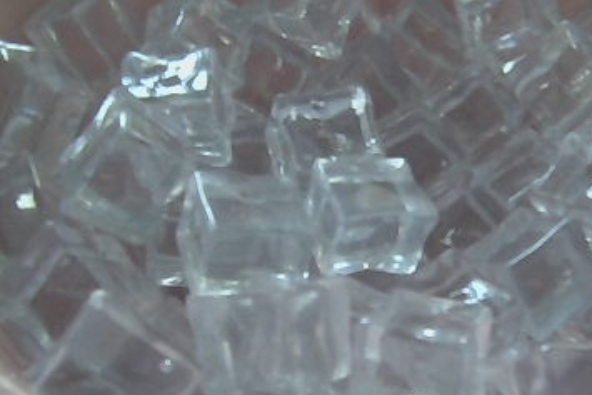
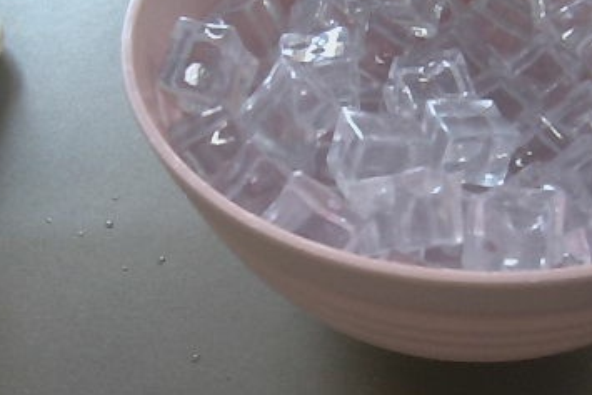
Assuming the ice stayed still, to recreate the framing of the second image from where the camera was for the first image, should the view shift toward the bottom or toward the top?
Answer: toward the bottom
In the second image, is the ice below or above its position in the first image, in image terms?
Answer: above
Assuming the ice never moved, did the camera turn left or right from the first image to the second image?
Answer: right
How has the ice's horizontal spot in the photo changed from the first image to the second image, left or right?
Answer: left
